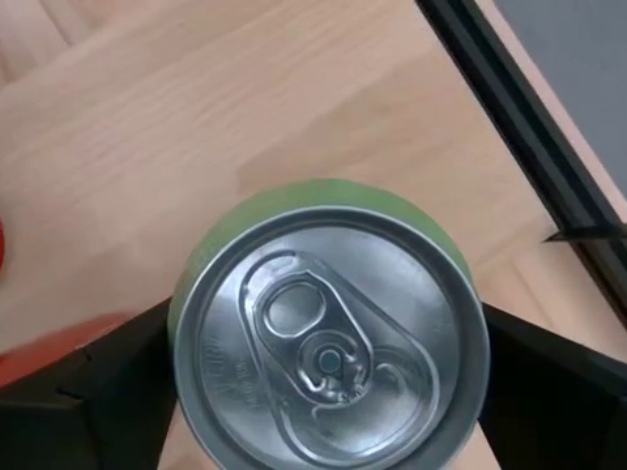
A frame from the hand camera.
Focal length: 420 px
For this image, determine the depth of the spot at <15, 219>. Measure in meters. Leave out the unit.
Answer: 0.197
Say how far the spot at <15, 219> is from the spot at <267, 394>. Measure in meters. Leave out the unit.
Answer: 0.187
Report the depth value at the spot at <267, 394>. Measure in meters. Leave out the unit.
Answer: 0.077
Which of the spot at <157, 397> and the spot at <525, 118> is at the greater distance from the camera?
Answer: spot at <525, 118>
How far would I have to move to get from the spot at <583, 359> to the spot at <187, 438> in a straight line (meters)? Leave out the unit.
Answer: 0.189
